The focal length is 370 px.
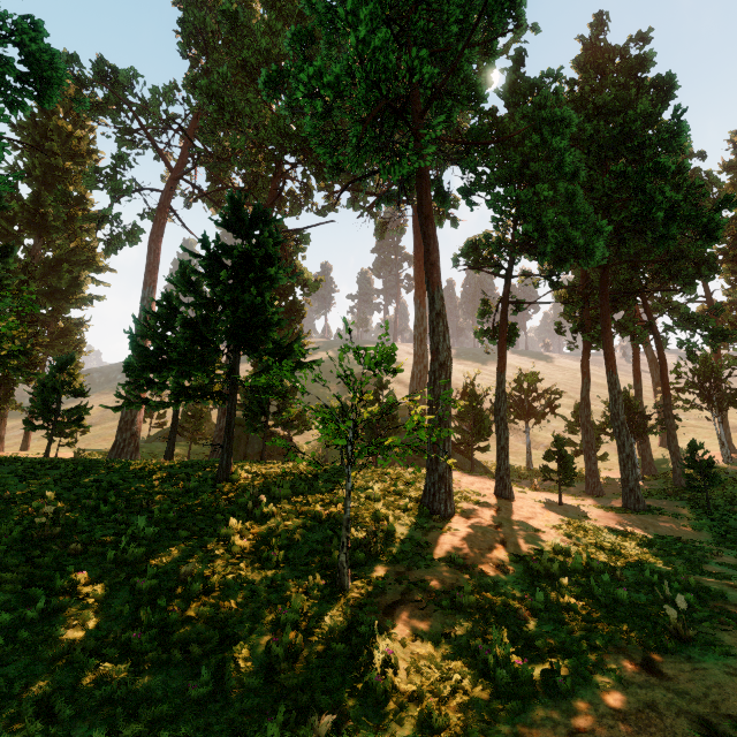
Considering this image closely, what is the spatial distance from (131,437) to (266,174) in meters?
25.5

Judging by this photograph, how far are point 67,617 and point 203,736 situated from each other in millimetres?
3407

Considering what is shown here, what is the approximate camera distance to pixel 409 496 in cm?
1452

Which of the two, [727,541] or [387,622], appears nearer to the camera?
[387,622]

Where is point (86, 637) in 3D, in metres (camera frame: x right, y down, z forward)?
(-4.38, 4.18, 5.73)

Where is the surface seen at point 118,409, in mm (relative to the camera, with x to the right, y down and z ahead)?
(-13095, 2137, 19266)

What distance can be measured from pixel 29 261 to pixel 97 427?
84.1 feet

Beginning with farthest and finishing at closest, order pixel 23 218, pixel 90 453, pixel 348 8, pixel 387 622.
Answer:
pixel 23 218 > pixel 90 453 > pixel 348 8 > pixel 387 622

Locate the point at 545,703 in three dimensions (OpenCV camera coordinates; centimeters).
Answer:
(243, 460, 507)

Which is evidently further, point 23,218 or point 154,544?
point 23,218

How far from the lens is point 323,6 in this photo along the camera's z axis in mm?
15453

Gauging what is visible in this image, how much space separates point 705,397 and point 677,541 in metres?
22.8

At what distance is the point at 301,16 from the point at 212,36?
8.41 metres

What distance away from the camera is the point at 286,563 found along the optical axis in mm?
8648

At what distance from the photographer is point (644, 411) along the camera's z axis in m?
28.2

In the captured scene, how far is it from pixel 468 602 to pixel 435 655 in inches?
67.6

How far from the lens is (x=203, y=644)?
577 centimetres

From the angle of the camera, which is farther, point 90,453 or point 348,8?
point 90,453

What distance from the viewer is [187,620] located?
632 centimetres

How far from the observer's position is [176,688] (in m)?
5.04

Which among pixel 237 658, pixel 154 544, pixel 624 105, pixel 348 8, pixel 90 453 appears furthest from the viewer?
pixel 90 453

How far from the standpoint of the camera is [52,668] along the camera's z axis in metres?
5.06

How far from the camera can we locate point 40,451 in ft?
100
